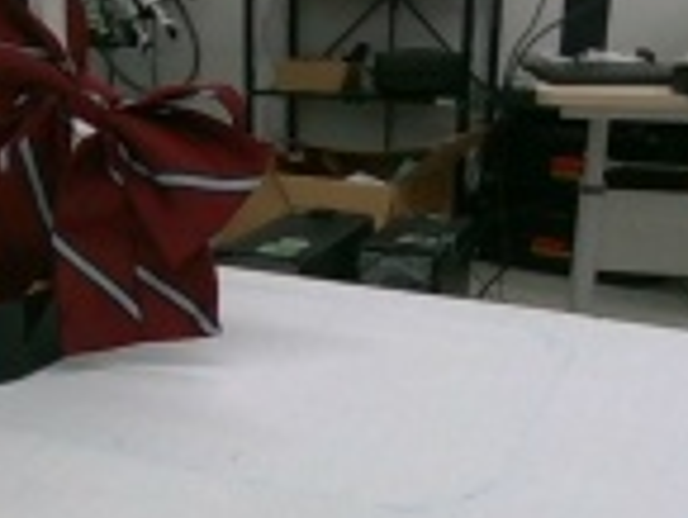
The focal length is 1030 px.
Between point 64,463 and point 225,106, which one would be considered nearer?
point 64,463

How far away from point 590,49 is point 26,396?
65.37 inches

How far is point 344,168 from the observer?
116.74 inches

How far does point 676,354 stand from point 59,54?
26.0cm

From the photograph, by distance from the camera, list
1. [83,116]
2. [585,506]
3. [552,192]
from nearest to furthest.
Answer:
[585,506] < [83,116] < [552,192]

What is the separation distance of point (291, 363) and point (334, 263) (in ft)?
4.690

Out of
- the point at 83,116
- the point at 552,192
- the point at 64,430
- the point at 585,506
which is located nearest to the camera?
the point at 585,506

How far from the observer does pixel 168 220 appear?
36.5 cm

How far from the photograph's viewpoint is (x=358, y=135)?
11.373 feet

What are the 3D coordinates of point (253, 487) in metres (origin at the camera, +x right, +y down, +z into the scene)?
(-0.026, 0.065, 0.291)

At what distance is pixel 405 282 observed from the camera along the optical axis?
1.857 meters

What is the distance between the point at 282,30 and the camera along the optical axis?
3.556m

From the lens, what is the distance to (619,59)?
1.676m

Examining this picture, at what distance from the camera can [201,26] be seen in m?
3.480

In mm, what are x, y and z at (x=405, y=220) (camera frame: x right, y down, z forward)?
(117, -72, 2091)

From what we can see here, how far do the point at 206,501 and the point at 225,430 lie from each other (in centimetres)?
4.9

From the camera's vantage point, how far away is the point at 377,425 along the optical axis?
0.336 m

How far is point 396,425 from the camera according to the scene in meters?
0.337

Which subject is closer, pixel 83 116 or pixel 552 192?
pixel 83 116

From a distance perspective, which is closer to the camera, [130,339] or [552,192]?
[130,339]

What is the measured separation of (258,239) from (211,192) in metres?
1.438

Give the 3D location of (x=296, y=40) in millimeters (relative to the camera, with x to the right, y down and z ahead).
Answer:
(-172, -736, 3573)

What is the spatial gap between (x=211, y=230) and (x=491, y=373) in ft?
0.378
